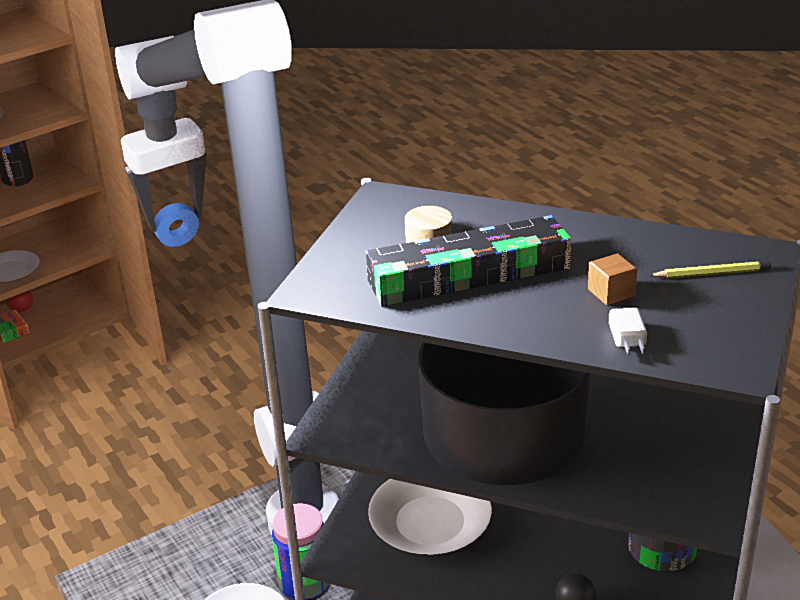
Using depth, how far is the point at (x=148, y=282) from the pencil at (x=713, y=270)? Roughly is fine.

Around 2.0 m

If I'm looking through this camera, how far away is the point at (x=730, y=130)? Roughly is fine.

Around 4.0 m

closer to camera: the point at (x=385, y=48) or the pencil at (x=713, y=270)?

The pencil at (x=713, y=270)

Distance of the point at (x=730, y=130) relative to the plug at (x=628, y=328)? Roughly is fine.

Around 3.1 m

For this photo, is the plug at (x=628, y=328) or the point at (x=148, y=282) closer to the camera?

The plug at (x=628, y=328)

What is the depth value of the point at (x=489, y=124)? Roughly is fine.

Around 4.1 m

